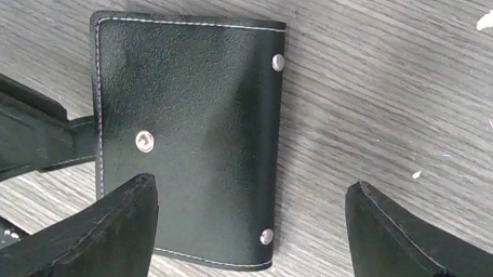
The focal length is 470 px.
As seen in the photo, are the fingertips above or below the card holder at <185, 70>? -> In the photo, the fingertips are below the card holder at <185, 70>.
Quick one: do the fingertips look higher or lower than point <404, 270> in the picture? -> In the picture, the fingertips appear higher than point <404, 270>.
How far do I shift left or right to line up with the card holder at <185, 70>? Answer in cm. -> Best guess: 2.7 centimetres to the left.
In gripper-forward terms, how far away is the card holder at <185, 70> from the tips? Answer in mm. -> 58 millimetres or so.
